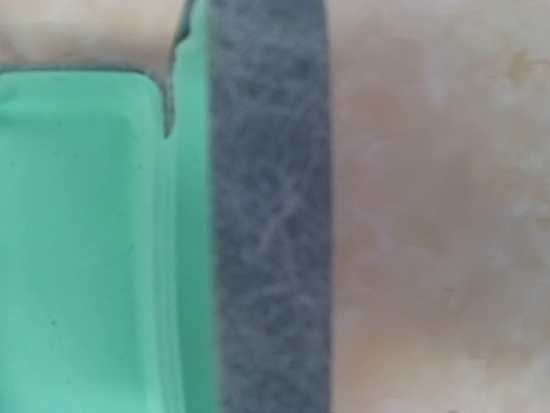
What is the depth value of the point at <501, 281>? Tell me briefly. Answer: Estimated at 188 mm.
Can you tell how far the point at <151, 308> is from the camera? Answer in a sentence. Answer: It's about 138 mm away.
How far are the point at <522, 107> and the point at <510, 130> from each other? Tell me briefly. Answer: roughly 16 mm
